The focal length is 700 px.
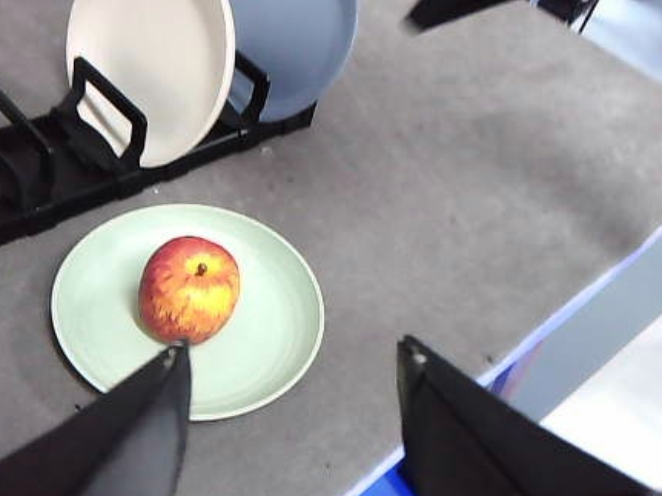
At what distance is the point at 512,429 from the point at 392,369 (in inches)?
18.20

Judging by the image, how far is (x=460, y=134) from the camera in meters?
0.800

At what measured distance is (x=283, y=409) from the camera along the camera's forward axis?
0.505 m

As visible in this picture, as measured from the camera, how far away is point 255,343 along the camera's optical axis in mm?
528

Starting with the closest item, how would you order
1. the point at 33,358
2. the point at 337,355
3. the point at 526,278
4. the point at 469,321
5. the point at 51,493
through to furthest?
the point at 51,493 < the point at 33,358 < the point at 337,355 < the point at 469,321 < the point at 526,278

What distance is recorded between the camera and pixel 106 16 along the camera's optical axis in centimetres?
62.5

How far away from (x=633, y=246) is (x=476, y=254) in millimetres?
183

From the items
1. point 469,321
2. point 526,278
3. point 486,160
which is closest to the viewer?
point 469,321

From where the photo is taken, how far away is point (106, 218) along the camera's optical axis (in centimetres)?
58.4

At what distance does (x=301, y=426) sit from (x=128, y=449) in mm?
416

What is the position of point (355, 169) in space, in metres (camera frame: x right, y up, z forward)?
(0.025, 0.080, 0.710)

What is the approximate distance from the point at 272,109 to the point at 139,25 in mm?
148

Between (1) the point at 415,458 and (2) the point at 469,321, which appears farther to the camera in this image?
(2) the point at 469,321

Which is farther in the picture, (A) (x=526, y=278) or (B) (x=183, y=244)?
(A) (x=526, y=278)

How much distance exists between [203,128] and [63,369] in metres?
0.215

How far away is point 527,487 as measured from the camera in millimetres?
83

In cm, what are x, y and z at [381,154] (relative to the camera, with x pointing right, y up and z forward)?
(5.4, 10.0, 73.9)

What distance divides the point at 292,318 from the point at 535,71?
579 mm

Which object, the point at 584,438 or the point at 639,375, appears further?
the point at 639,375

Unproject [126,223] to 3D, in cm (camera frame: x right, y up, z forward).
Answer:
(-16.5, 2.0, 55.6)

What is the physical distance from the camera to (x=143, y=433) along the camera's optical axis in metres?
0.100

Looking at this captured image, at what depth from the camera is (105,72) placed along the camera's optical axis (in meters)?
0.640

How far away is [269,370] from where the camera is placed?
513mm
